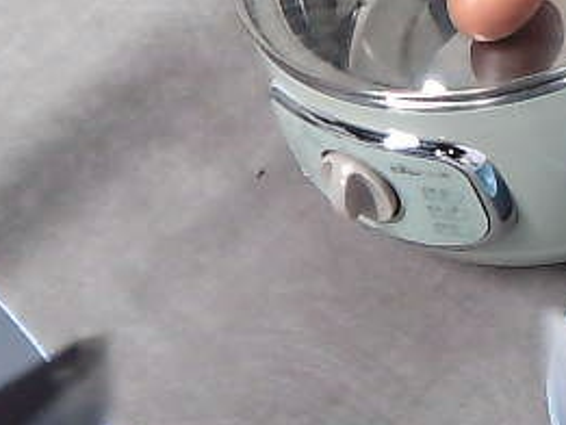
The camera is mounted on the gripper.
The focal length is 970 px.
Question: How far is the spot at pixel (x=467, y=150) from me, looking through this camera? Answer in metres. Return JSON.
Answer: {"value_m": 0.366}

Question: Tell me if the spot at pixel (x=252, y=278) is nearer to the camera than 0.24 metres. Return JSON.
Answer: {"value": false}

